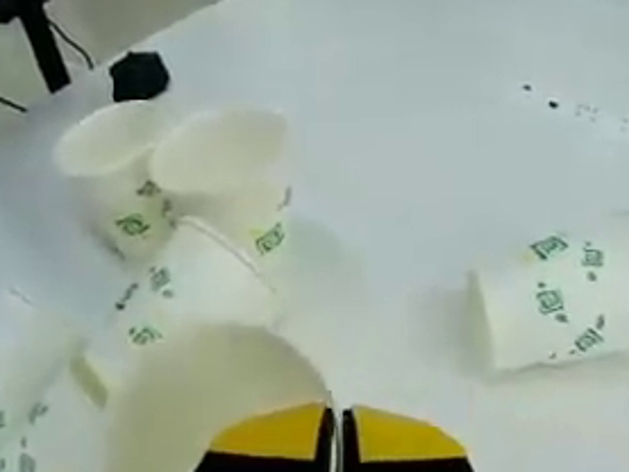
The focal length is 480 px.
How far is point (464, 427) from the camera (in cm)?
19.3
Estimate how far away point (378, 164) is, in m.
0.344
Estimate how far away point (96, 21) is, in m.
3.079
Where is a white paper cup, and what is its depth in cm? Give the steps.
Location: (219, 169)
Opposite edges: (160, 186), (287, 186)
Span in the image = 287 - 160 = 127 px
Physical span ≈ 6.2 cm
Distance from the camera = focal length * physical span / span in the image = 480 * 6.2 / 127 = 23.4 cm
